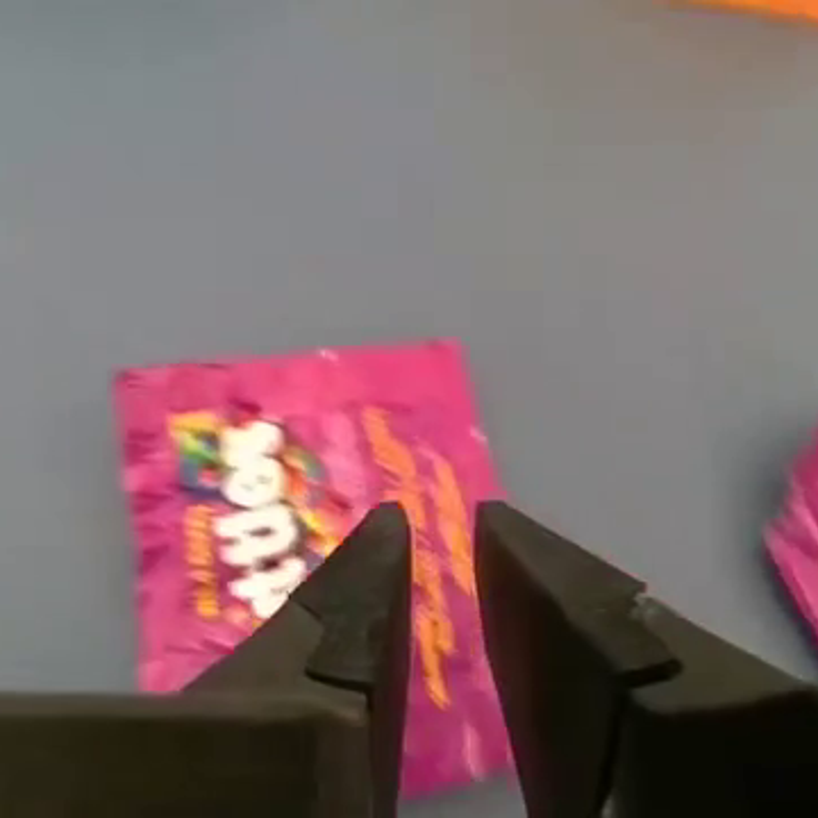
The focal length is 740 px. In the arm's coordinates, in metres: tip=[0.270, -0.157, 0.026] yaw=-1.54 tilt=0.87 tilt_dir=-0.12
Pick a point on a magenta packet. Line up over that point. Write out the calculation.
Magenta packet: pixel (305, 535)
Where the gripper would land: (388, 603)
Error right in the picture ≈ -0.017 m
Error up in the picture ≈ 0.011 m
Picture right, in the arm's axes = (cos(yaw), sin(yaw)) = (cos(-1.54), sin(-1.54)) = (0.031, -1.000)
Picture up, in the arm's axes = (-sin(yaw), cos(yaw)) = (1.000, 0.031)
Move = error right * picture right + error up * picture up = -0.017 * (0.031, -1.000) + 0.011 * (1.000, 0.031) = (0.010, 0.017) m
Target = tip + move = (0.270, -0.157) + (0.010, 0.017) = (0.280, -0.140) m
Distance to move = sqrt(0.010^2 + 0.017^2) = 0.01972 m
Lined up before the move (within 0.02 m)? 0.01972 < 0.02, so yes
